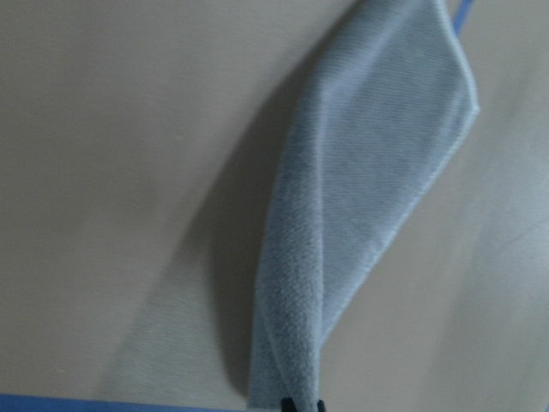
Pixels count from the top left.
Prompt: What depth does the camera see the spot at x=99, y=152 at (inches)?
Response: 7.0 in.

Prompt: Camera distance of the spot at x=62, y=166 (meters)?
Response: 0.172 m.

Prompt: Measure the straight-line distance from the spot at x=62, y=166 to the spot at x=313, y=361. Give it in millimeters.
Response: 141 mm.

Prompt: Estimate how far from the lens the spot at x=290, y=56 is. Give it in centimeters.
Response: 21.6 cm.

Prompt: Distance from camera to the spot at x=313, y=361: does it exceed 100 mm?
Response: Yes.

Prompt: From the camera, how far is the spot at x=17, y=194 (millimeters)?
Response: 166 mm.

